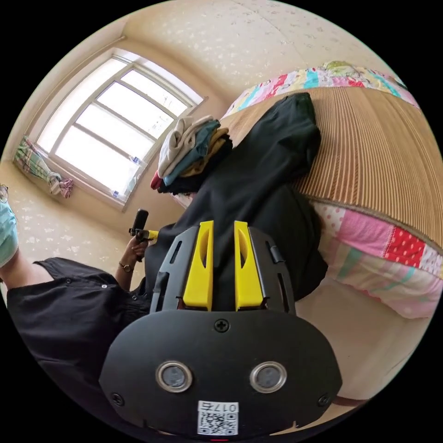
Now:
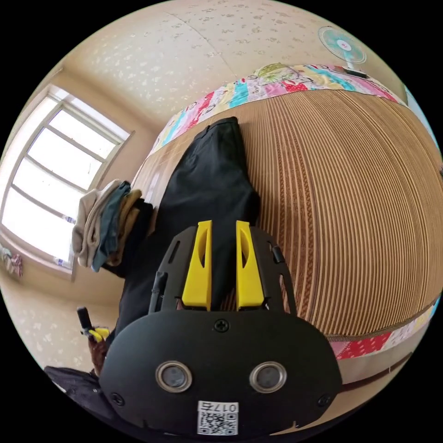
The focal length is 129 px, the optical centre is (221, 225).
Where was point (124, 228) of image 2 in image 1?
[212, 148]
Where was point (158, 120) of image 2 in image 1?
[231, 91]
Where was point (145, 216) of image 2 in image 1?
[228, 148]
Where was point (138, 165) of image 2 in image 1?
hidden
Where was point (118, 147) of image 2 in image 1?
[191, 109]
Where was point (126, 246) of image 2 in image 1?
[209, 162]
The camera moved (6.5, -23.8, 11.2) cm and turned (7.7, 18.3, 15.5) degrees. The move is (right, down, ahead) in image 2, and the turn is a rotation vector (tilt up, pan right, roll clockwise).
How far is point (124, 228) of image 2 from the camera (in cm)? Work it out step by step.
Same point in image 1: (212, 148)
Lens distortion: too large to triangulate
Depth by eye ≈ 39.3 cm
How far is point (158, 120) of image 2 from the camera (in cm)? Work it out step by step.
Same point in image 1: (231, 91)
Lens distortion: too large to triangulate
Depth by eye ≈ 122.2 cm
